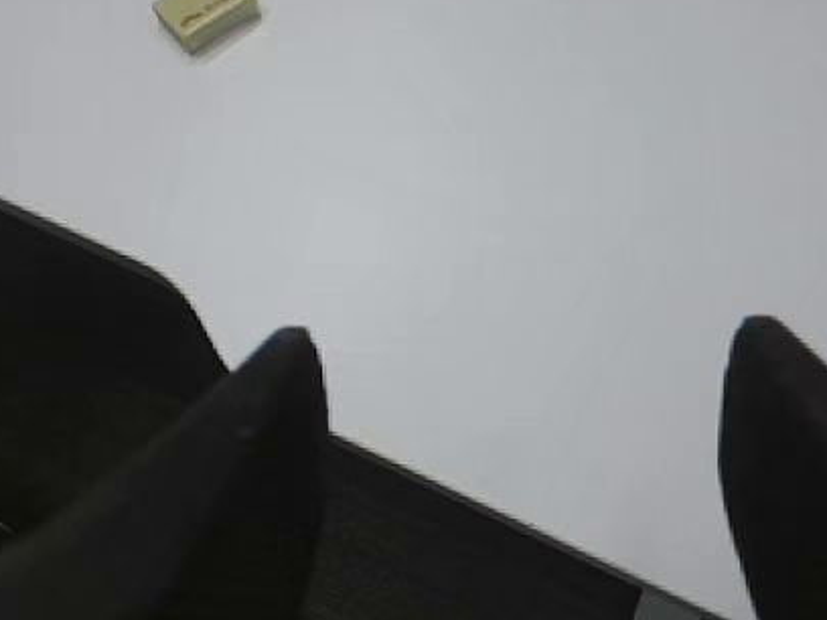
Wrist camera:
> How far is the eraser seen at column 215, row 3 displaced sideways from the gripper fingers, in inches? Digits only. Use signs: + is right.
-4.4
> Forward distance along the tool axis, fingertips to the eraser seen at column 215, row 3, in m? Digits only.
0.267
